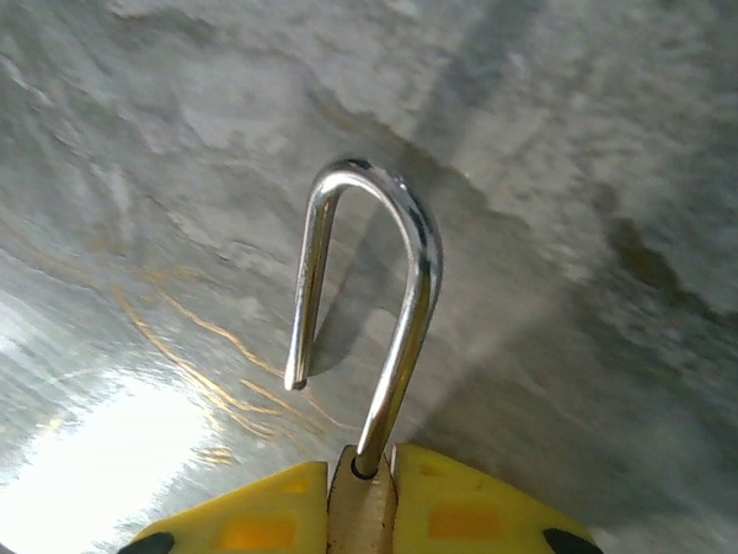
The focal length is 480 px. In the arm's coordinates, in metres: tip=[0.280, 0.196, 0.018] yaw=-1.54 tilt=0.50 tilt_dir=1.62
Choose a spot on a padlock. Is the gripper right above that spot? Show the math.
Padlock: at (359, 532)
Where the gripper would land: (371, 458)
Offset right in the picture ≈ 0.010 m (measured parallel to the ground, though from here the point appears left of the landing spot)
Offset up in the picture ≈ 0.011 m (measured parallel to the ground, though from here the point appears below the landing spot)
Picture right, in the arm's axes = (cos(yaw), sin(yaw)) = (cos(-1.54), sin(-1.54)) = (0.031, -1.000)
Picture up, in the arm's axes = (-sin(yaw), cos(yaw)) = (1.000, 0.031)
Move = offset right · picture right + offset up · picture up = 0.010 · (0.031, -1.000) + 0.011 · (1.000, 0.031) = (0.011, -0.010) m
Target = tip + move = (0.280, 0.196) + (0.011, -0.010) = (0.291, 0.186) m
Distance to move = √(0.011² + (-0.010)²) = 0.015 m
Lined up (within 0.02 m)? 0.015 < 0.02, so yes
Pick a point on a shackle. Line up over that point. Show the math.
Shackle: at (420, 293)
Where the gripper would land: (371, 458)
Offset right in the picture ≈ 0.014 m
Offset up in the picture ≈ 0.047 m
Picture right, in the arm's axes = (cos(yaw), sin(yaw)) = (cos(-1.54), sin(-1.54)) = (0.031, -1.000)
Picture up, in the arm's axes = (-sin(yaw), cos(yaw)) = (1.000, 0.031)
Move = offset right · picture right + offset up · picture up = 0.014 · (0.031, -1.000) + 0.047 · (1.000, 0.031) = (0.047, -0.013) m
Target = tip + move = (0.280, 0.196) + (0.047, -0.013) = (0.327, 0.183) m
Distance to move = √(0.047² + (-0.013)²) = 0.049 m
Lined up already (within 0.02 m)? 0.049 ≥ 0.02, so no
